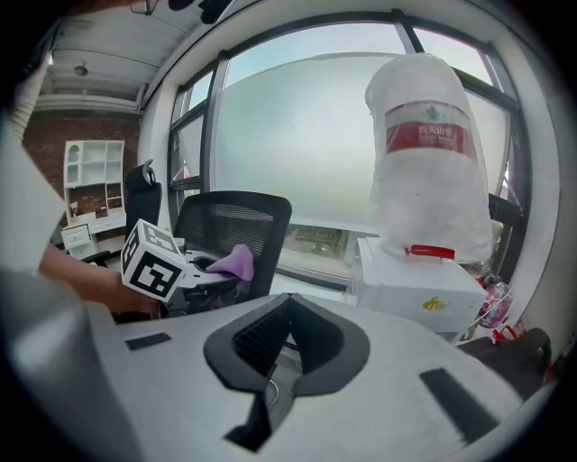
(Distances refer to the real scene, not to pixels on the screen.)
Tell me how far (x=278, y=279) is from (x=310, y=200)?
0.639 m

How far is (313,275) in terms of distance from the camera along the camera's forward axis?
0.971 m

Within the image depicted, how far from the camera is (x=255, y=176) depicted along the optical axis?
0.981 metres

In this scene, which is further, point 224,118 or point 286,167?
point 224,118

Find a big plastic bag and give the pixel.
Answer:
(428, 170)

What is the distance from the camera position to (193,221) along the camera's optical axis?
1.386 ft

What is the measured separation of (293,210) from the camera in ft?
3.021

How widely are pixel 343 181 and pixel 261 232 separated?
2.166 ft

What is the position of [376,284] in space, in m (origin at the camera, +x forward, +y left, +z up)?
(0.201, -0.149, -0.098)

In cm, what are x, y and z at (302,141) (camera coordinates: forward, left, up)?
(78.2, -8.1, 55.0)

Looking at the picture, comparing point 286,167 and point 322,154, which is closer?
point 322,154

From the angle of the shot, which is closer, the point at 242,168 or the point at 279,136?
the point at 279,136

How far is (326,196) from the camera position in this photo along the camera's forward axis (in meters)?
0.809

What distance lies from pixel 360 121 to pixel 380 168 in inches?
24.10

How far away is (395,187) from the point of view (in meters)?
0.244

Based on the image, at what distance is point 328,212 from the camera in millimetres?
829

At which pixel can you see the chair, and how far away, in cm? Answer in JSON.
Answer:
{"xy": [230, 226], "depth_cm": 34.0}

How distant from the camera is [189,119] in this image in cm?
110.6

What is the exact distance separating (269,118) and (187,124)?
49.15 inches
